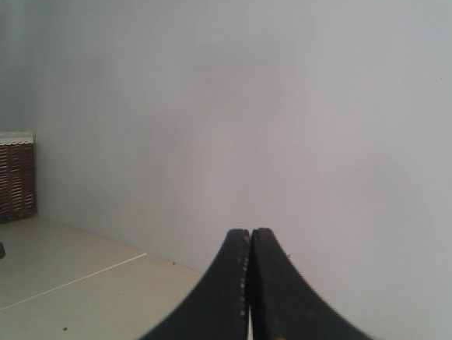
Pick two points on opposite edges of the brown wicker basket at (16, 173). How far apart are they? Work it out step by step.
Real size ≈ 31.9 cm
Opposite edges: (18, 131), (18, 219)
Size in pixels = 219 - 131 = 88 px
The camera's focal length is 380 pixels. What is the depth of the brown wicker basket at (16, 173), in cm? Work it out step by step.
Depth = focal length * real size / size in pixels = 380 * 31.9 / 88 = 137.8 cm
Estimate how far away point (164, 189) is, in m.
1.075
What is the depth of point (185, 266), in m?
1.077
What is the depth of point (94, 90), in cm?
117.1
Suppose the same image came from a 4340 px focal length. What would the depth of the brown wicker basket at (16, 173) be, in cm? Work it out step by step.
Depth = focal length * real size / size in pixels = 4340 * 31.9 / 88 = 1573.2 cm
